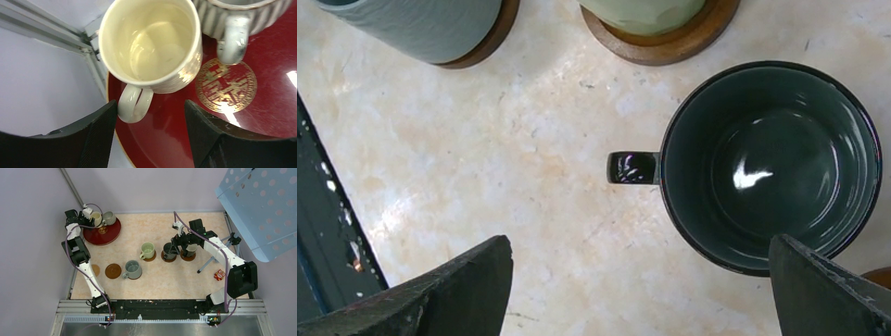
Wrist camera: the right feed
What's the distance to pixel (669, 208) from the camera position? About 20.1 centimetres from the camera.
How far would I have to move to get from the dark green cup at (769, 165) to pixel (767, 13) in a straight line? Roughly 9.5 centimetres.
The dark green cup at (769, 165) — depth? That's 26.3 centimetres.
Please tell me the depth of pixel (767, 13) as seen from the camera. Looks like 28.0 centimetres.
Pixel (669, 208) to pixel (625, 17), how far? approx 11.7 centimetres
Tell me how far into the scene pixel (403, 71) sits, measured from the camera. 39.9 centimetres.
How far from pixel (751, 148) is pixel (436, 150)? Approximately 24.2 centimetres.
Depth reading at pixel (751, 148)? About 26.6 centimetres.
